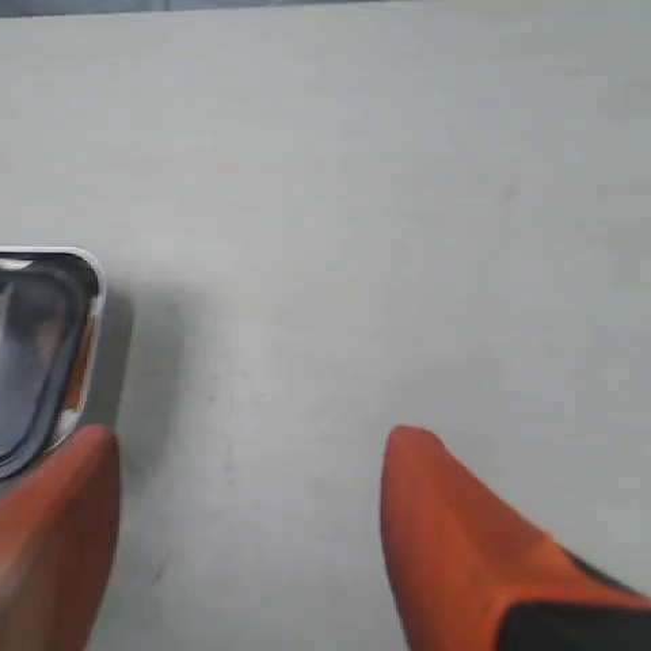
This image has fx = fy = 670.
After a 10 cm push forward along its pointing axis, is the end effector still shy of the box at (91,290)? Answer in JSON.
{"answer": true}

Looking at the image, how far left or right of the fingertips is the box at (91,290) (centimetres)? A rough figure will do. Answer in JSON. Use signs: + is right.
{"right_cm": -11}

